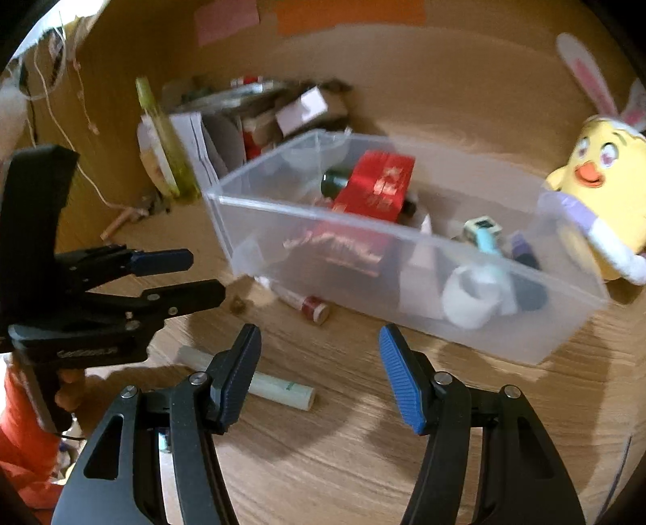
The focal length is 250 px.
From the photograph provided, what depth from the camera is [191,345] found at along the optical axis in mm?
180

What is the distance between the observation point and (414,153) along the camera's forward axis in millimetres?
213

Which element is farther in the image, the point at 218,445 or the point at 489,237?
the point at 489,237

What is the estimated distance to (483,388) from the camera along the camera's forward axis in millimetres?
125

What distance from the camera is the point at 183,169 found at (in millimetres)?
317

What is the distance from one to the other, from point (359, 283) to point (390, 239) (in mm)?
43

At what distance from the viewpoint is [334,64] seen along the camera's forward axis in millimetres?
259

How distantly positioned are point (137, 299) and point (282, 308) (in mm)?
112

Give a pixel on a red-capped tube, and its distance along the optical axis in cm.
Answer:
(309, 305), 17.6 cm

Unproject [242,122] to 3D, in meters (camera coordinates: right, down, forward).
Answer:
(-0.099, -0.190, 0.275)

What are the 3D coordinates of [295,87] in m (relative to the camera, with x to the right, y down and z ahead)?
(-0.028, -0.224, 0.250)

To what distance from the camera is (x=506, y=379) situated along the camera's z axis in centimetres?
12.4

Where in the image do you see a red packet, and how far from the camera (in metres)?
[376,186], 0.207 metres

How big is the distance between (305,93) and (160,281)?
0.924 feet

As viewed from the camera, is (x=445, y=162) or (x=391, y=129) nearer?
(x=445, y=162)

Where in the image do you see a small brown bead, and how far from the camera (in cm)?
[238,305], 20.2 cm

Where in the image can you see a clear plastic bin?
[537,331]

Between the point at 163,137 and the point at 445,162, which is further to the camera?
the point at 163,137

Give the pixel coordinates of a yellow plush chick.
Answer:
[598,194]

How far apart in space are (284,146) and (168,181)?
0.229m

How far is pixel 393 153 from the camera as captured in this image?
224mm

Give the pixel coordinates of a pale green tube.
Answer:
(279,390)

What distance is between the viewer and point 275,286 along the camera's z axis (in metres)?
0.196
